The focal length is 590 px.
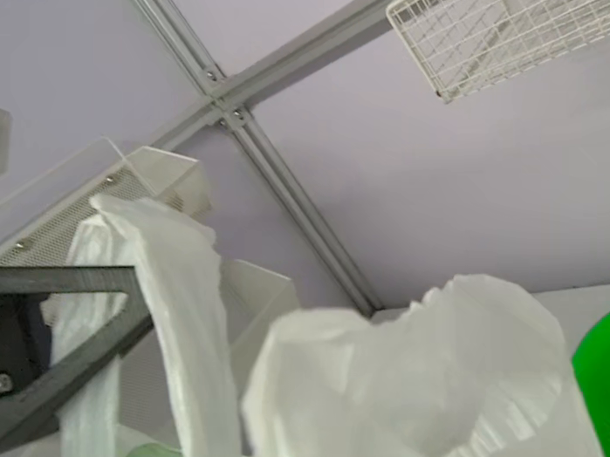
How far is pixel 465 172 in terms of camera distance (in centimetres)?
69.4

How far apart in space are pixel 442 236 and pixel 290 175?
0.854 ft

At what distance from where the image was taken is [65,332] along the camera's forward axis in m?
0.27

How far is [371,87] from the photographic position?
71.2cm

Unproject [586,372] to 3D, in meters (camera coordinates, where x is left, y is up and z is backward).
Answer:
(-0.220, -0.107, -0.430)

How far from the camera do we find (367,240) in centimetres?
90.0

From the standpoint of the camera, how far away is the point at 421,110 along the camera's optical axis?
68.3 centimetres

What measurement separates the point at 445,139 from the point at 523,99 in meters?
0.12

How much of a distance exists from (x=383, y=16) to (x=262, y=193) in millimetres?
382

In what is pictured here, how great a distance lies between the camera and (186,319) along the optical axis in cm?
24.7

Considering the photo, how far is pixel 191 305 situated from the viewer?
0.25 metres

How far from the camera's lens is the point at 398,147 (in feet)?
2.44

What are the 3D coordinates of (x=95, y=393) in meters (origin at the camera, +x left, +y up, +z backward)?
(0.076, -0.059, -0.260)

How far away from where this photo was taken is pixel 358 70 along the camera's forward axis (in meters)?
0.71

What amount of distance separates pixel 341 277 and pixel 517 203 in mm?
369

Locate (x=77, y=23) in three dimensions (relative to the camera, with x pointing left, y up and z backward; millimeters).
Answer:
(272, 246, -812)
